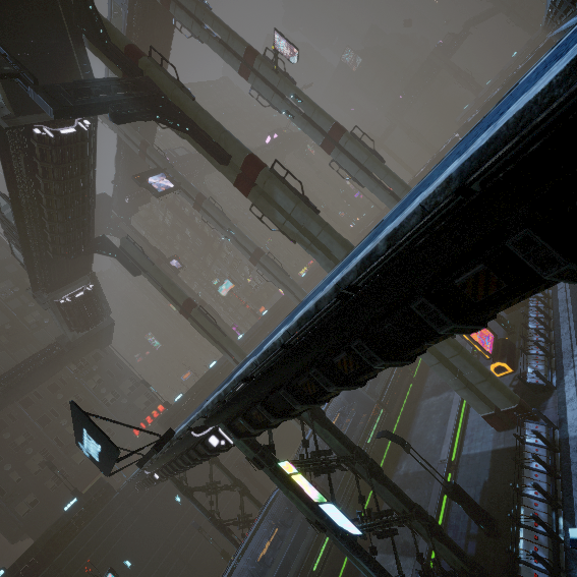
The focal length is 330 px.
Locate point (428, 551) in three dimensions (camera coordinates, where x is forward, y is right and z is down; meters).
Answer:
(15.93, 6.62, 12.38)

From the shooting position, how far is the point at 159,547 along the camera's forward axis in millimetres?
29200

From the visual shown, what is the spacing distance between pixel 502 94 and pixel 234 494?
59799 mm

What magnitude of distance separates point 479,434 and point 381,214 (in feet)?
162

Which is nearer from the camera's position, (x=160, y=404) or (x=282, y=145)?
(x=160, y=404)

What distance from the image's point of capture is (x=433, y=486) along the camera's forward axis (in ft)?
61.1

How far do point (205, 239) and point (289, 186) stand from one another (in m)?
55.1

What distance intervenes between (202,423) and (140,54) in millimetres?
18911

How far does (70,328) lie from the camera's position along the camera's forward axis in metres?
33.0

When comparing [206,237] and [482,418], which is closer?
[482,418]

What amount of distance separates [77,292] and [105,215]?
61.6ft

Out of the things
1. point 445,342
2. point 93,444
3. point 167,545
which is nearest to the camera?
point 93,444

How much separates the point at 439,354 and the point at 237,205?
62.0 m

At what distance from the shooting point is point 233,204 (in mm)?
71470

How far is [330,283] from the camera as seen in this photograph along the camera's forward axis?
4.98 meters

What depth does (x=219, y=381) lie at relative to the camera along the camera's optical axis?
4065 cm

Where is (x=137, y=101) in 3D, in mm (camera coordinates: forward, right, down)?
(15869, -7561, -9414)

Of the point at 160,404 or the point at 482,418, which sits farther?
the point at 160,404

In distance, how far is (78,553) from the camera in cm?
2666

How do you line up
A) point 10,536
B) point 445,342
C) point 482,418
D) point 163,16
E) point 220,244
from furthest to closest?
1. point 220,244
2. point 10,536
3. point 163,16
4. point 482,418
5. point 445,342

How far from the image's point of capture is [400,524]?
12.0 metres

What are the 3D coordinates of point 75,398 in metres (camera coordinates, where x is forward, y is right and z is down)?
(41.41, -27.34, 14.00)

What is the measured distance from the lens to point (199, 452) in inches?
522
